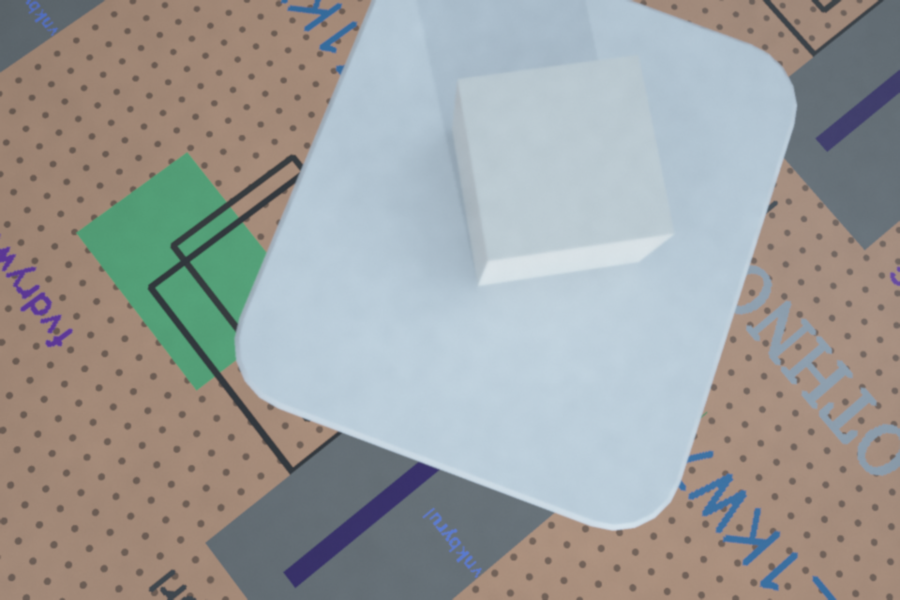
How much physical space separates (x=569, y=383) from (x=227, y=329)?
8.71 inches

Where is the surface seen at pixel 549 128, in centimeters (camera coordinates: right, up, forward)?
(1.5, 2.6, 13.3)

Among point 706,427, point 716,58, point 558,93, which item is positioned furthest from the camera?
point 706,427

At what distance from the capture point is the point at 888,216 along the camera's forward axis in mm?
359

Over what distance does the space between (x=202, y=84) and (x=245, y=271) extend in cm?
8.1

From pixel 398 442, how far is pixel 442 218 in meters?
0.040

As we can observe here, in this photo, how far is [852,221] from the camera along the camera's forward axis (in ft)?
1.175

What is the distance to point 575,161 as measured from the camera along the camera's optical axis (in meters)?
0.132

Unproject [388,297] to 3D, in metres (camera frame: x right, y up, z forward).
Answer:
(-0.011, 0.000, 0.150)

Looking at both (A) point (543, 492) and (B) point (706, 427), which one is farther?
(B) point (706, 427)

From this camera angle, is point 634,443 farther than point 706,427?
No

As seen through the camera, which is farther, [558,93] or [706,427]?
[706,427]

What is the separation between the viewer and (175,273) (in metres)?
0.344

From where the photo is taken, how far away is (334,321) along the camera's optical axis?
5.85 inches

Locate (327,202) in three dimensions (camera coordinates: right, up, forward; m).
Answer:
(-0.021, 0.017, 0.152)

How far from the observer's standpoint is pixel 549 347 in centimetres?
14.9

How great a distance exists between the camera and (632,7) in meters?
0.160

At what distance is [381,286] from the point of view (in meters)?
0.150

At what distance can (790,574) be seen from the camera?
335mm

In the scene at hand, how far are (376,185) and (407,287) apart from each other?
0.019m

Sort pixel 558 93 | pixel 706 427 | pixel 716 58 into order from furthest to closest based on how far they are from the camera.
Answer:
pixel 706 427
pixel 716 58
pixel 558 93
